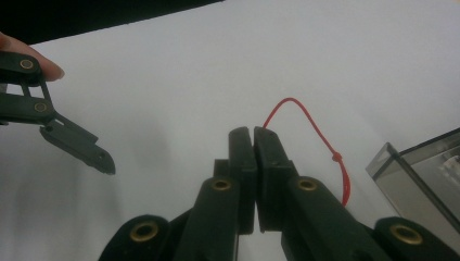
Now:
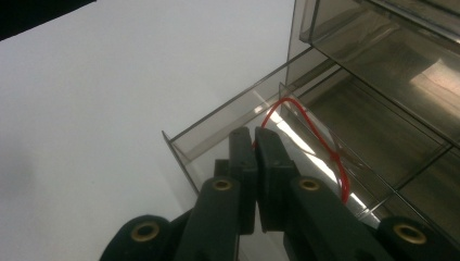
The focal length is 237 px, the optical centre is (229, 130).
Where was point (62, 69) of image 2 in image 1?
[193, 57]
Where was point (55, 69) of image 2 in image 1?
[186, 56]
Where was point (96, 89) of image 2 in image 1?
[228, 83]
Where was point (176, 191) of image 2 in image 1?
hidden
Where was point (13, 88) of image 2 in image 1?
[147, 66]
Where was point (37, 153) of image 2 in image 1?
[172, 133]
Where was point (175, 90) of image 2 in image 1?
[312, 101]
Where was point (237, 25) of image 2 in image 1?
[372, 50]
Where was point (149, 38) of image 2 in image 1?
[279, 45]
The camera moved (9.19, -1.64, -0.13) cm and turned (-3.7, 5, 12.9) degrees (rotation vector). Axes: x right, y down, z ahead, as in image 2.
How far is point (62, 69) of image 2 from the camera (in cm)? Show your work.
Same point in image 1: (193, 57)
Lens distortion: small
Corrected for the turn = (193, 57) rotated by (3.7, -5, -12.9) degrees = (153, 51)
Disparity in x = 153 - 62 = 91 px
Pixels from centre = 153 - 229 = -76 px
Depth = (focal length * move right - pixels from centre * move ahead) / disparity = (237 * 9.19 - (-76) * (-0.13)) / 91 = (2178.03 - 9.88) / 91 = 2168.15 / 91 = 23.8 cm
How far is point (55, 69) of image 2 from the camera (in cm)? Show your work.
Same point in image 1: (186, 56)
Lens distortion: small
Corrected for the turn = (186, 56) rotated by (3.7, -5, -12.9) degrees = (145, 51)
Disparity in x = 145 - 55 = 90 px
Pixels from centre = 145 - 229 = -84 px
Depth = (focal length * move right - pixels from centre * move ahead) / disparity = (237 * 9.19 - (-84) * (-0.13)) / 90 = (2178.03 - 10.92) / 90 = 2167.11 / 90 = 24.1 cm
